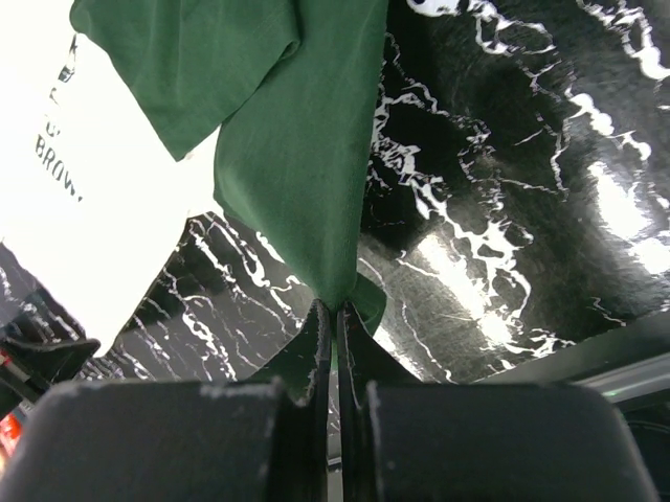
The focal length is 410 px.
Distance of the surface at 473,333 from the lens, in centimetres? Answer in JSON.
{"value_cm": 31.7}

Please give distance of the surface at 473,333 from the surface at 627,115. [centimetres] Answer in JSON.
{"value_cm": 17.5}

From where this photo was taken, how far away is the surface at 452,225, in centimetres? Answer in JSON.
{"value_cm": 28.9}

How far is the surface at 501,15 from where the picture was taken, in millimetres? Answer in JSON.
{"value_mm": 227}

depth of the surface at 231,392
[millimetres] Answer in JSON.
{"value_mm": 34}

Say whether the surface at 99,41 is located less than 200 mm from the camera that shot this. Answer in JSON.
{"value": false}

